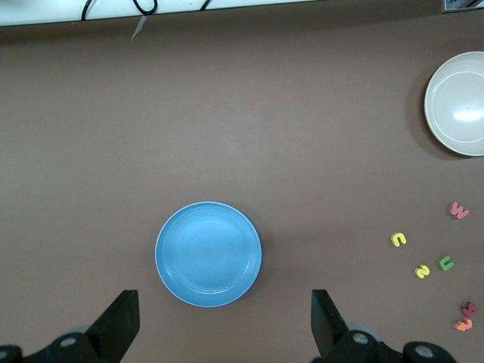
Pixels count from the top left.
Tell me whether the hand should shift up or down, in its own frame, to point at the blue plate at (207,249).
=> Down.
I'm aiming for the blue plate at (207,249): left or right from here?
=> Left.
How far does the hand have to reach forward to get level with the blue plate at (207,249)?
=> 0.392 m.
